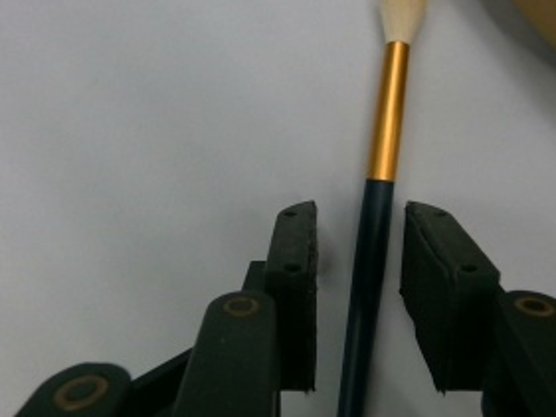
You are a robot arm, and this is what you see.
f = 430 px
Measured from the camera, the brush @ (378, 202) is 10.5 cm away.
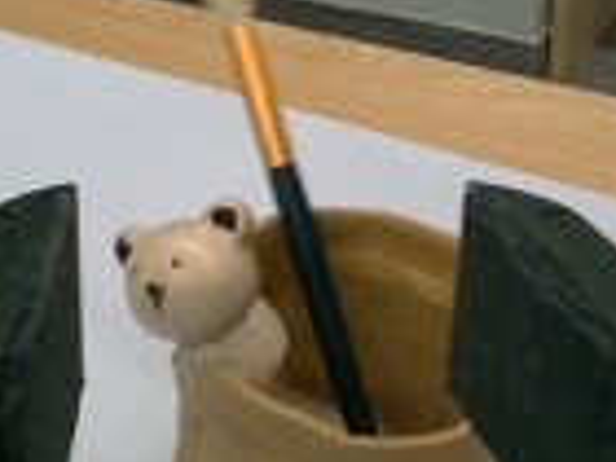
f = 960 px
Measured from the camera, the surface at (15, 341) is 7.3 cm away.
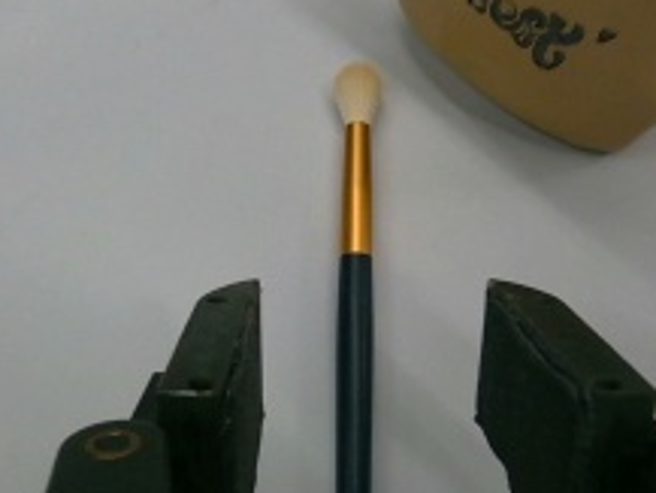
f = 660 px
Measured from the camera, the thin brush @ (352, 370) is 13.6 cm away.
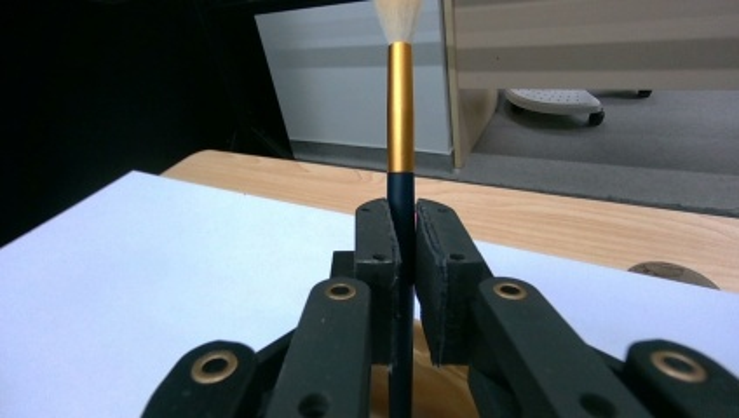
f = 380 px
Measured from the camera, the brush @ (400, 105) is 9.6 cm away.
